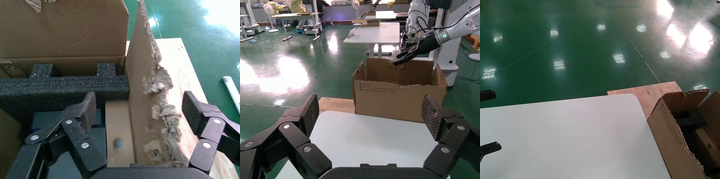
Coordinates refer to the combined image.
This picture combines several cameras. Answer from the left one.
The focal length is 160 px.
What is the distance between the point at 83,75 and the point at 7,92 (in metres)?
0.156

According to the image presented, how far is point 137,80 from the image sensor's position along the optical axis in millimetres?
281

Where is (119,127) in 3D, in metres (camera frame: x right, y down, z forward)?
(-0.002, 0.079, 0.343)

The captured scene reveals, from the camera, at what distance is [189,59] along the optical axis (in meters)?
1.324

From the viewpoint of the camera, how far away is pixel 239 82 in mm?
1319

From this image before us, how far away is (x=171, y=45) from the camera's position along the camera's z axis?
4.483 feet

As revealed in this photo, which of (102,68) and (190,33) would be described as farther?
(190,33)

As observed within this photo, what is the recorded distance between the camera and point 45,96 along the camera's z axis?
1.090 ft

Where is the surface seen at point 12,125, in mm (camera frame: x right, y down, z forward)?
(-250, 86, 395)

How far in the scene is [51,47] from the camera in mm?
336

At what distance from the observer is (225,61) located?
1407 mm

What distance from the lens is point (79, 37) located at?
318 millimetres

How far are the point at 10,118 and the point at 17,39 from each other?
0.185 metres

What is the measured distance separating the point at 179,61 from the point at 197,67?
0.635 ft

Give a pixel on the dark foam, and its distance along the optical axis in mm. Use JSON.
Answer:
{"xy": [59, 89], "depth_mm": 332}

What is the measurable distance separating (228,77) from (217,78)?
81 mm
